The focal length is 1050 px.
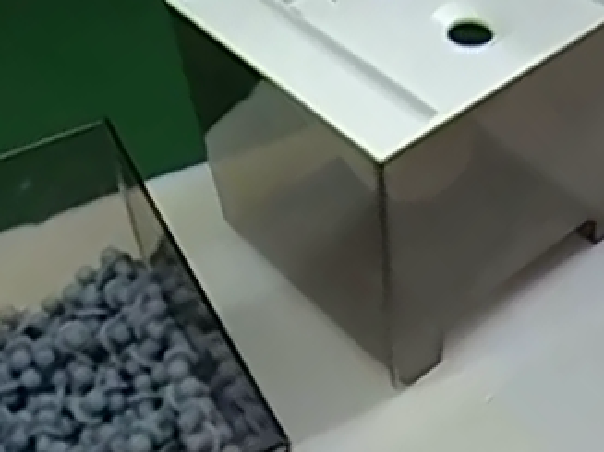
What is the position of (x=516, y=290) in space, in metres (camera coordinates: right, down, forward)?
(0.101, 0.031, 0.494)

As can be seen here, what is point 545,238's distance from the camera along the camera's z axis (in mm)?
493

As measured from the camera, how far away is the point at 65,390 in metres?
0.401

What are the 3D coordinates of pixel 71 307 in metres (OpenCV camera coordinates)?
(-0.088, 0.031, 0.409)

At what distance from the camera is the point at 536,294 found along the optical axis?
19.62 inches

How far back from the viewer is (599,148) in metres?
0.472

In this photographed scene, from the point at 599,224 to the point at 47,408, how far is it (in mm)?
270

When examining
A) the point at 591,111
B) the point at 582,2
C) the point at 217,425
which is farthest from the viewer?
the point at 591,111

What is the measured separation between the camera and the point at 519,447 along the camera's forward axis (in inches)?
16.93

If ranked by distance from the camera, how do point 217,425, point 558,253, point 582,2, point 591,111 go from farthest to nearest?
point 558,253 > point 591,111 > point 582,2 > point 217,425

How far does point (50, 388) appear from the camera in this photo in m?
0.402

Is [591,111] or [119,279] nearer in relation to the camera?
[119,279]

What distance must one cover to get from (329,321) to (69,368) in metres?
0.123

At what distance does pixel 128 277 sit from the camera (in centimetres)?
41.2

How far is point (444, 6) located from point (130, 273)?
16.2cm

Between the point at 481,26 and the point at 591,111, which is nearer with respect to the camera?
the point at 481,26

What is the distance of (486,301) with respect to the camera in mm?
481

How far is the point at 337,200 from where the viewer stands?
1.444 feet

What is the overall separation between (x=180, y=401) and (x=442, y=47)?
16.3 cm

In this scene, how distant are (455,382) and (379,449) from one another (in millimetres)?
48

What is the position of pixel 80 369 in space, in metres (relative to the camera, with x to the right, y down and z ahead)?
(-0.083, 0.054, 0.403)

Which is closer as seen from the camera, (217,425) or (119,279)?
(217,425)
